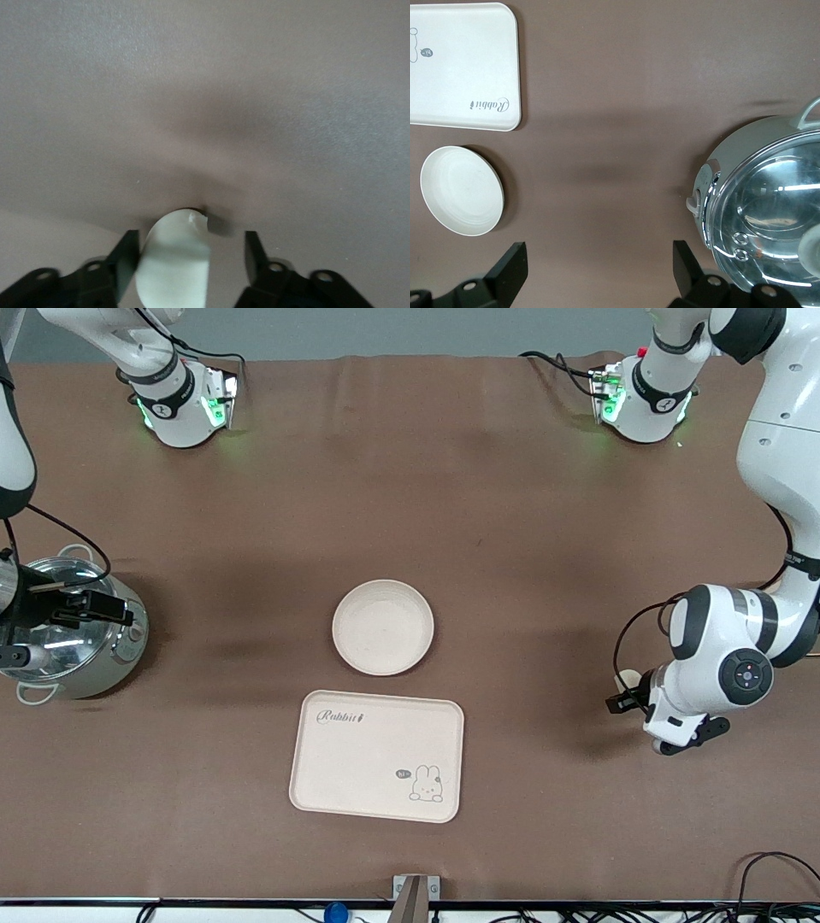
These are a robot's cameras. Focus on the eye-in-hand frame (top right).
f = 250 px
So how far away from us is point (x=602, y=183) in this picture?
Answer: 18.2 in
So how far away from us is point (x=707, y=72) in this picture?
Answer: 14.9 in
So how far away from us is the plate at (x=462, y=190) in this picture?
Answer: 21.1 in
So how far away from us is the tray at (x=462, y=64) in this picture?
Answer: 18.2 in
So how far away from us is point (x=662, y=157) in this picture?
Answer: 16.8 in
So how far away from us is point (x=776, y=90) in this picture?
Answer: 14.4 in
